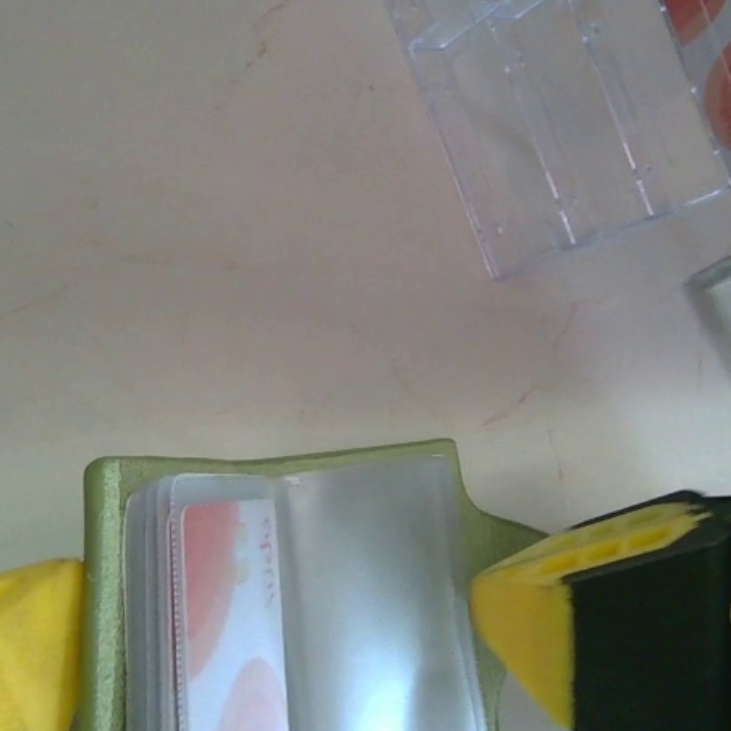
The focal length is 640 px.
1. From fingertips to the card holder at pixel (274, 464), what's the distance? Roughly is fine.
9 centimetres
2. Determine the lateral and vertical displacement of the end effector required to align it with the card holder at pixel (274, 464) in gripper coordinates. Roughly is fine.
4 centimetres left, 3 centimetres down
